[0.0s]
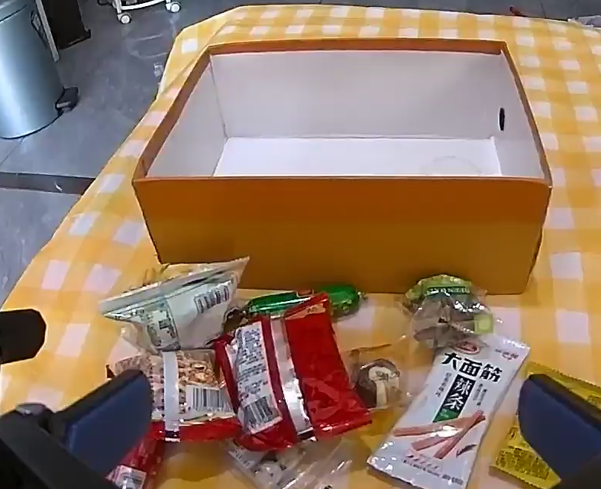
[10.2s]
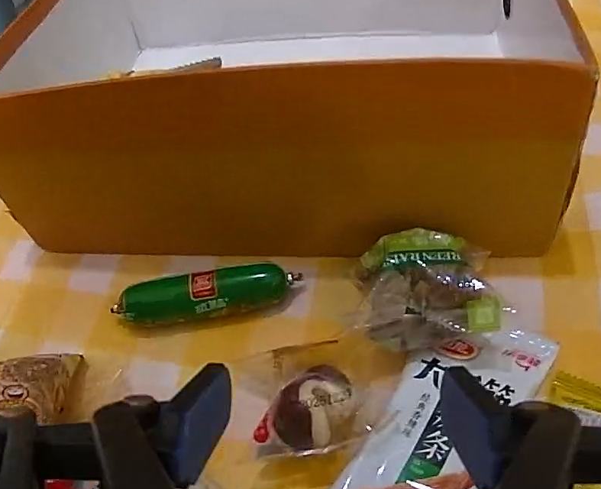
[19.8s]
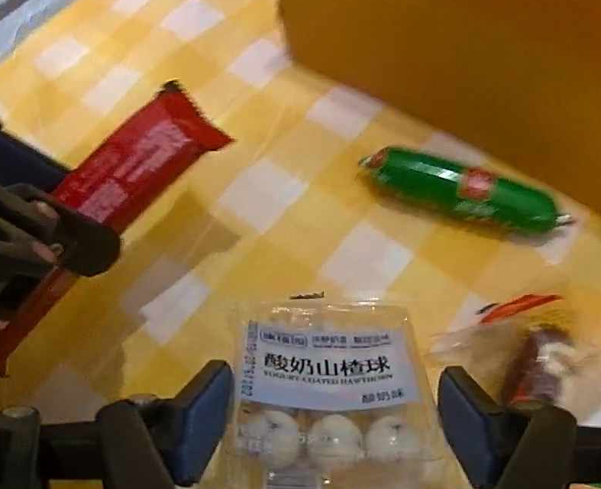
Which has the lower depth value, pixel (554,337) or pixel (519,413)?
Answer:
Pixel (519,413) sits closer.
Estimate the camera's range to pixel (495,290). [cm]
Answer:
About 23.1 centimeters.
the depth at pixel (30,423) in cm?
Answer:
Roughly 8.3 centimeters from the viewpoint.
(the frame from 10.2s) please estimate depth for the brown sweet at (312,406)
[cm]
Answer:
About 21.3 centimeters.
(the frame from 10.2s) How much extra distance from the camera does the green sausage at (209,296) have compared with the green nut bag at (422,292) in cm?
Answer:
Looks like 4.4 centimeters.
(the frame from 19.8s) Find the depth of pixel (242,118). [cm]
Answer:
Its depth is about 28.2 centimeters.
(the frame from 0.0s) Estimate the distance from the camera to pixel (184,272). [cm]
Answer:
Depth: 40.2 centimeters.
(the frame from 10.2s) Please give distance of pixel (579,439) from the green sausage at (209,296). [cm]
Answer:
Around 20.5 centimeters.
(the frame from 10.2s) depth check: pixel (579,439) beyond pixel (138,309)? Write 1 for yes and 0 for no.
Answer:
0
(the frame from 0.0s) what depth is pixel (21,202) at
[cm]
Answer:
That's 128.2 centimeters.
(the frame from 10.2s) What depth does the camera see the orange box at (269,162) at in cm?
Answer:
Maybe 24.5 centimeters.
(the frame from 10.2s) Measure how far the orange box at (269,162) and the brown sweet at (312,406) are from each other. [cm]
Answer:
About 10.3 centimeters.
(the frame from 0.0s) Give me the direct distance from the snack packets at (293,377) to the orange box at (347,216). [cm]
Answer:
About 11.8 centimeters.
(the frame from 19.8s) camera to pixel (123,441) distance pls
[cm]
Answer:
Close to 8.2 centimeters.
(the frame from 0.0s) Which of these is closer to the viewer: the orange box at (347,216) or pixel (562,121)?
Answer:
Looks like the orange box at (347,216).
